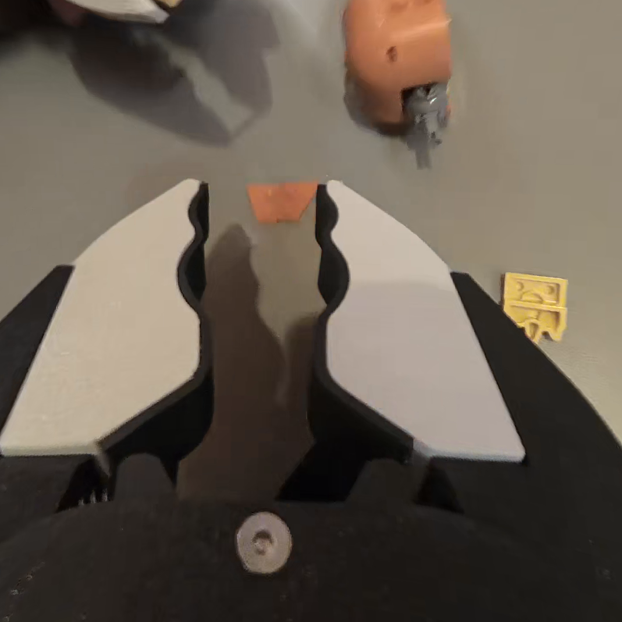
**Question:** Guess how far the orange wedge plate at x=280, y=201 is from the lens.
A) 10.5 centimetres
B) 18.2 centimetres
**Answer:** B

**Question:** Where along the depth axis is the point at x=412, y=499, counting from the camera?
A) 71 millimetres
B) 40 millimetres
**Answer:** A

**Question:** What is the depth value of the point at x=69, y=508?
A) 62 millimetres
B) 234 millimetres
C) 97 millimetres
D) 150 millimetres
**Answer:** A

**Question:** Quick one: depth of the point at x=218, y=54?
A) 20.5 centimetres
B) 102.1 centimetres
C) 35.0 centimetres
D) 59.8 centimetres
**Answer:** A

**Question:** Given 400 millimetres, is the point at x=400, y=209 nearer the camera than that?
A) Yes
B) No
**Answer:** A

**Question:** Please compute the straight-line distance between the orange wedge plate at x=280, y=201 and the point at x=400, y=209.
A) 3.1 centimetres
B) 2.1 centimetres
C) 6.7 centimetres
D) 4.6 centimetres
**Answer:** D

